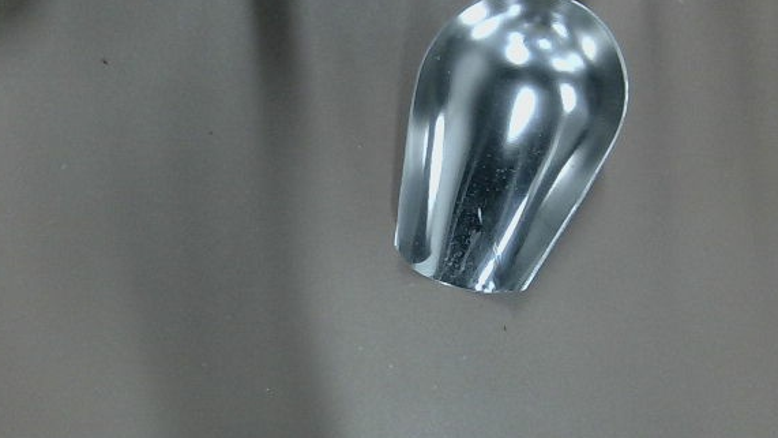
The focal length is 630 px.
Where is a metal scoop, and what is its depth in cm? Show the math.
Location: (517, 112)
Edges: (418, 74), (621, 116)
Span in the image = sqrt((621 - 418)^2 + (116 - 74)^2) = 207 px
Real span ≈ 9.8 cm
Distance from the camera = focal length * real span / span in the image = 630 * 9.8 / 207 = 29.8 cm
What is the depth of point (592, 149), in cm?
30.2
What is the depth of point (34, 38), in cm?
32.4
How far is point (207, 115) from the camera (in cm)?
32.7
